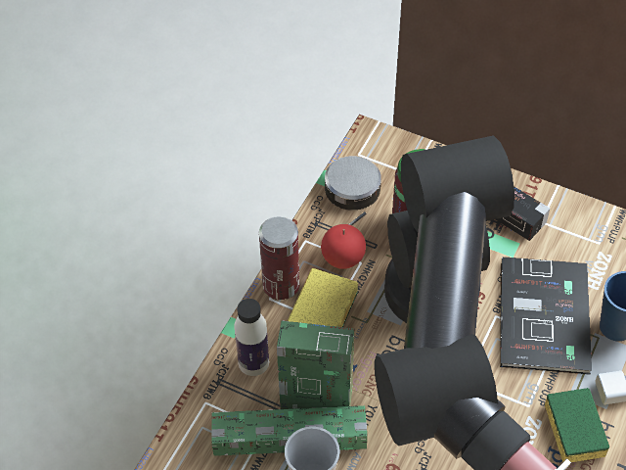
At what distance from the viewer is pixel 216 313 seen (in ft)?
8.211

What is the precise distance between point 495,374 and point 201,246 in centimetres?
112.0

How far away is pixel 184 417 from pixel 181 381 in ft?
2.733

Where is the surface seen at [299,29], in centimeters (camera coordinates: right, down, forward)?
(-3.4, -52.1, 301.3)

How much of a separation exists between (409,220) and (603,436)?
373 millimetres

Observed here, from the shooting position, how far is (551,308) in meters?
1.666

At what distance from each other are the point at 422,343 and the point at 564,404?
33.3cm

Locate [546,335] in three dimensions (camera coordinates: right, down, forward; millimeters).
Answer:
(323, 139, 1640)

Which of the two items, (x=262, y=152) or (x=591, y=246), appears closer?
(x=591, y=246)

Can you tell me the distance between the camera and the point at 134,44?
2986 millimetres

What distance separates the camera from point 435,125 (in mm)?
2120

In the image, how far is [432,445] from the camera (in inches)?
61.16

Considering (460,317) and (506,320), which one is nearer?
(460,317)

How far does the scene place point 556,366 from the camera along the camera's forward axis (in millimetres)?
1610

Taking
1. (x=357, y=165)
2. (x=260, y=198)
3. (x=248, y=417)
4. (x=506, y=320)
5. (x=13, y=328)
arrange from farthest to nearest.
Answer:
(x=260, y=198), (x=13, y=328), (x=357, y=165), (x=506, y=320), (x=248, y=417)

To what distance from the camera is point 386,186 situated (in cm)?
181.4

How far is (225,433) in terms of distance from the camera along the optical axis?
5.001 ft
